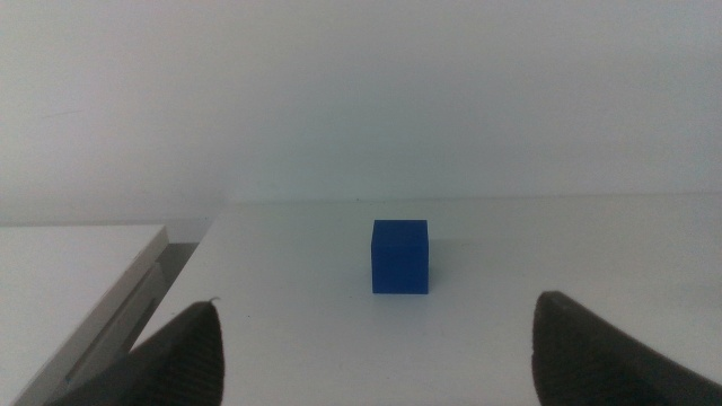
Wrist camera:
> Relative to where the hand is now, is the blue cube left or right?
right
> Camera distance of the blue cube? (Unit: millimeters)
436
